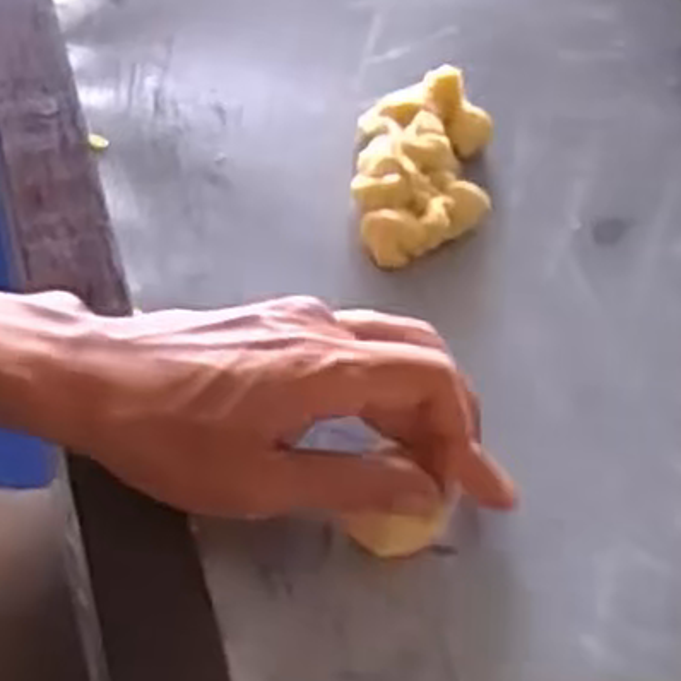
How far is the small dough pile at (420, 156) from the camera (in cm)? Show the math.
Opposite edges: (427, 73), (425, 258)
True size ≈ 7.6 cm
Size in the image = sqrt((427 - 425)^2 + (258 - 73)^2) = 185 px
Focal length ≈ 1270 px
Distance from the camera = focal length * true size / size in the image = 1270 * 7.6 / 185 = 52.2 cm
